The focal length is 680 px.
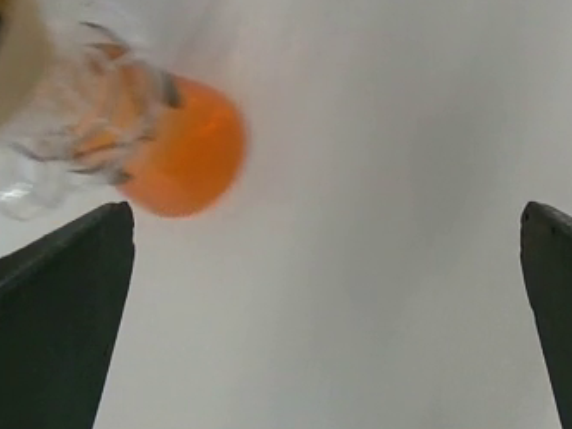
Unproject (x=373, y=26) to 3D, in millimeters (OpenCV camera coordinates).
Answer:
(56, -120, 418)

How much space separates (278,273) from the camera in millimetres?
415

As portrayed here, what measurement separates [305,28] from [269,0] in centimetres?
3.4

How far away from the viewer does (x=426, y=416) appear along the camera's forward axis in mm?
377

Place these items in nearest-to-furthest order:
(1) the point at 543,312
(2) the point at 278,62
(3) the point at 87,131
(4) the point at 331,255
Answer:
(1) the point at 543,312 < (3) the point at 87,131 < (4) the point at 331,255 < (2) the point at 278,62

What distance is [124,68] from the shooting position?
0.30m

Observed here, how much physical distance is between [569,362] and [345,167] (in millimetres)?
298

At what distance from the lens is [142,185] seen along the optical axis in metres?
0.40

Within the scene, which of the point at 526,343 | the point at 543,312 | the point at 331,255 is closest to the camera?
the point at 543,312

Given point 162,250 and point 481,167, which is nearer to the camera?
point 481,167

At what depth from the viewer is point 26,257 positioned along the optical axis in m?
0.11

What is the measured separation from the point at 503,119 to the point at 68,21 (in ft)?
0.81

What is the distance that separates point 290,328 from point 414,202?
104 mm

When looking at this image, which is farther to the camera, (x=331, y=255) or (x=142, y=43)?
(x=142, y=43)

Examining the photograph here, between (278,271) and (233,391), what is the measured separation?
0.07m

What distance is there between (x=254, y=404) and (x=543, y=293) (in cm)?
30.1

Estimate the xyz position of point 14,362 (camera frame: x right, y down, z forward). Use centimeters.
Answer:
(-3.8, 2.0, 9.9)

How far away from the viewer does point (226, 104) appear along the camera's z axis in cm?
43.0

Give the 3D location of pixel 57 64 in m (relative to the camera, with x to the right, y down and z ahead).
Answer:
(-0.085, -0.056, 0.251)

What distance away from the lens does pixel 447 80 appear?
0.40 m

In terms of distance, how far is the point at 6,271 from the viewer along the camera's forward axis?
0.349 ft

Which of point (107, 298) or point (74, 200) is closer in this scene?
point (107, 298)

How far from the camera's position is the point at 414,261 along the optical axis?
1.281ft
